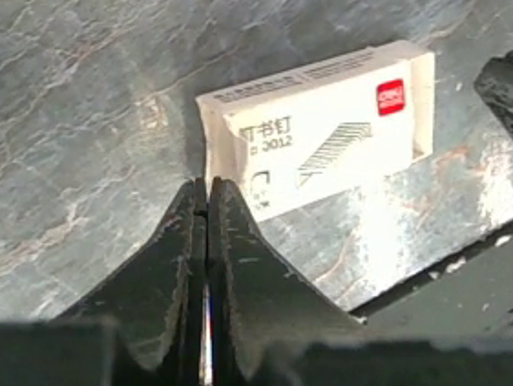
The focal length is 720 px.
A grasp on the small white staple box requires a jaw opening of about 32 mm.
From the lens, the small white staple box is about 169 mm away.
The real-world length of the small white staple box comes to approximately 61 mm.
